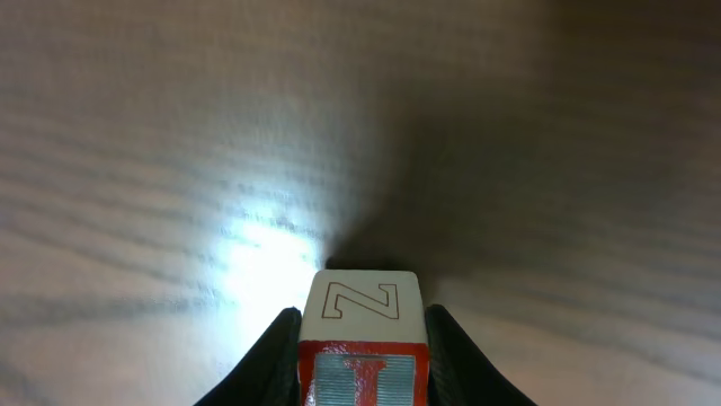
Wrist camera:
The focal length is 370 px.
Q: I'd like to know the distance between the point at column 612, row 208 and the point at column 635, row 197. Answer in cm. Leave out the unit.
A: 0.7
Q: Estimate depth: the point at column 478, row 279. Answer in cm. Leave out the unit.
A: 11.0
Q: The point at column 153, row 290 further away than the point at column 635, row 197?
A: Yes
